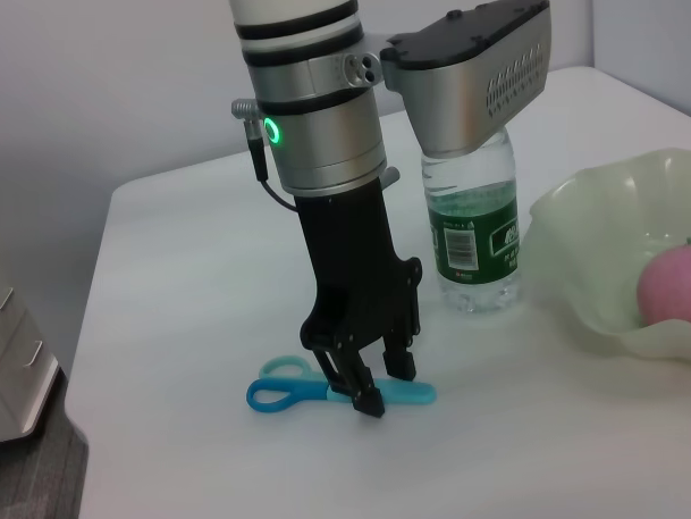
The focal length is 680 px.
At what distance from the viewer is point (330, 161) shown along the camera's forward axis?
1.065ft

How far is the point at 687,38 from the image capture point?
663 mm

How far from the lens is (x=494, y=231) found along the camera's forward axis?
44.4 centimetres

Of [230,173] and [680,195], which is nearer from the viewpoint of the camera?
[680,195]

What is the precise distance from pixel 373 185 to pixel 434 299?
0.621ft

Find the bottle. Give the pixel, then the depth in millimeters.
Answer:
[475, 232], 443 millimeters

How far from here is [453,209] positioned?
1.447 ft

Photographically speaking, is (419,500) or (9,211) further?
(9,211)

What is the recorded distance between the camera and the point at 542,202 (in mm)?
486

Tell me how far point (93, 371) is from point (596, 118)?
54.3 centimetres

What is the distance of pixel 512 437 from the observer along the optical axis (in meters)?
0.387

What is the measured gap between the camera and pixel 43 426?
5.352 feet

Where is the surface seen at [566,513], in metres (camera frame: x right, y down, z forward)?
(0.109, 0.126, 0.341)

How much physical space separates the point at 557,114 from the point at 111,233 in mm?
488

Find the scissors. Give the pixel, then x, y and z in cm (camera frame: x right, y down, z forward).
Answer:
(281,393), at (-4.2, 8.8, 45.3)

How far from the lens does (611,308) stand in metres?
0.459

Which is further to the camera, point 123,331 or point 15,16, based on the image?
point 15,16

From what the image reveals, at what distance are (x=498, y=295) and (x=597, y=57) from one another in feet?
1.610

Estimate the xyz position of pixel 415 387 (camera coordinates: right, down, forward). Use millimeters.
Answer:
(44, 80, 427)
